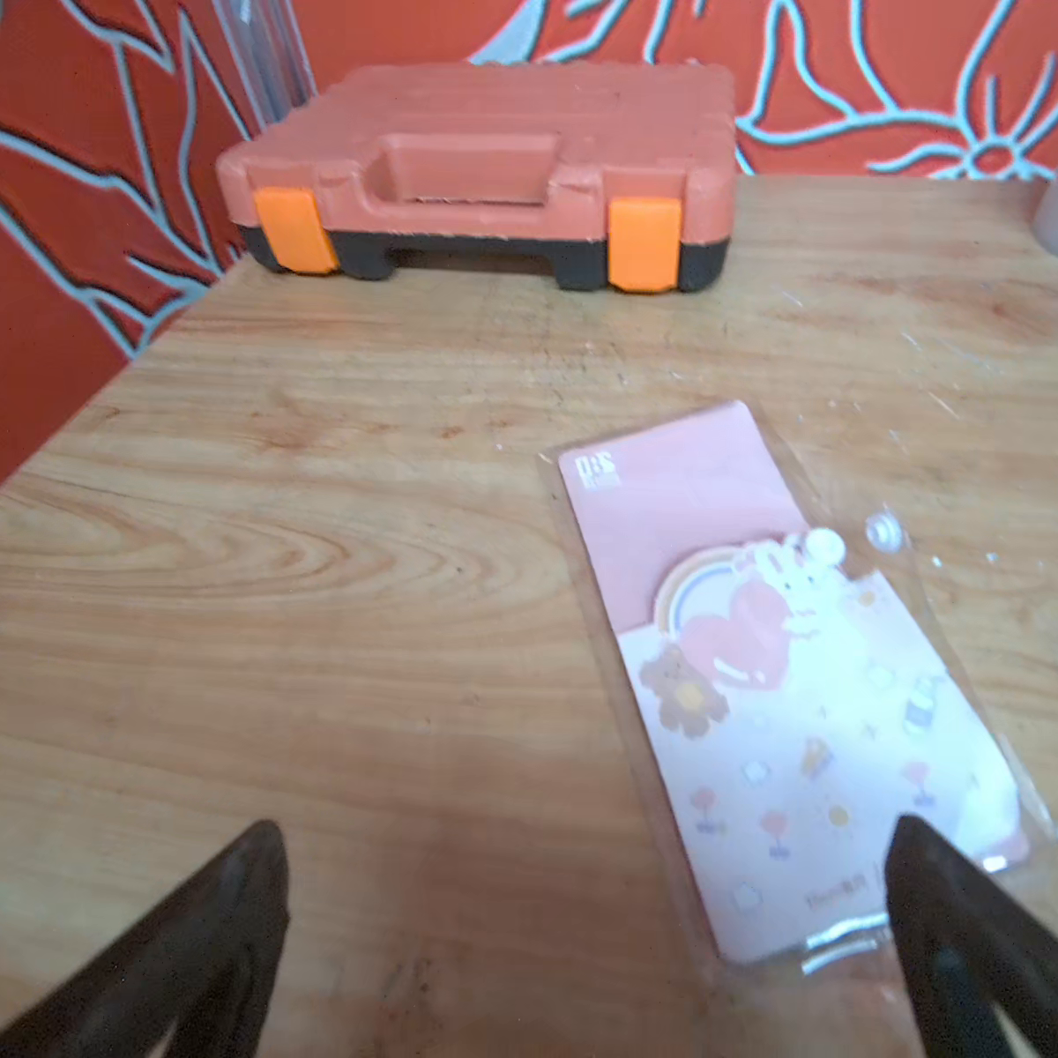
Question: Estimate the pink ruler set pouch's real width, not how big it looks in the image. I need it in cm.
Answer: About 7.9 cm across.

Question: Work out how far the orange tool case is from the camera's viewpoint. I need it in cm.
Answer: That's 28.0 cm.

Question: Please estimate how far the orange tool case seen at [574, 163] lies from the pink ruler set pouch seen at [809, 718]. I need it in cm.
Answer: ~24.8 cm

